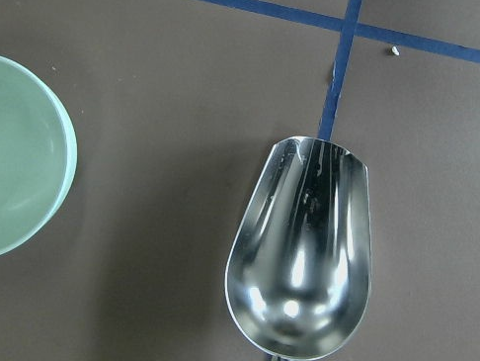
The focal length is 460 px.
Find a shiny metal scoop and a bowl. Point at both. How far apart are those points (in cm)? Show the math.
Shiny metal scoop: at (299, 261), depth: about 31.6 cm
Bowl: at (9, 142), depth: about 34.8 cm
Offset in the image plane: about 23.3 cm
Depth offset = 34.8 - 31.6 = 3.2 cm
Distance = sqrt(offset in the image plane^2 + depth offset^2) = sqrt(23.3^2 + 3.2^2) = 23.5 cm
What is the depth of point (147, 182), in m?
0.346
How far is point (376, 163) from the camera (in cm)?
34.4
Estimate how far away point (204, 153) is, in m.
0.346
